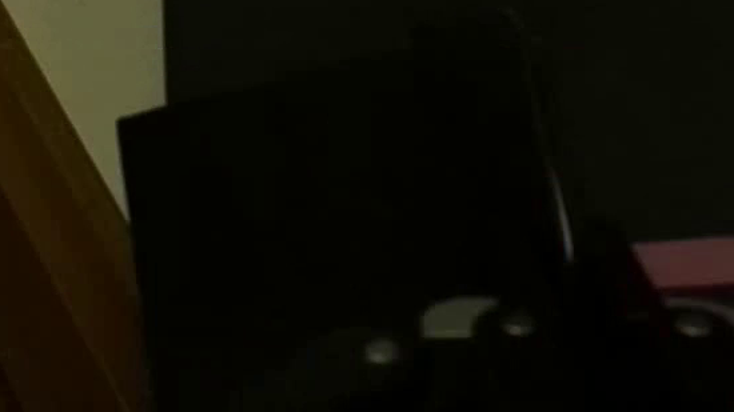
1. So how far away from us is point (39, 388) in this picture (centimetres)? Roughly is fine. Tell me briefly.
Close to 26cm.
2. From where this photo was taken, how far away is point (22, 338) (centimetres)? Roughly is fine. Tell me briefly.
About 26cm.
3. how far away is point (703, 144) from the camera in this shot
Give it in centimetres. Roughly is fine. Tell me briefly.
Around 17cm.
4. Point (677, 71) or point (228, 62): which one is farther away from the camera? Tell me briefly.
Looks like point (228, 62).
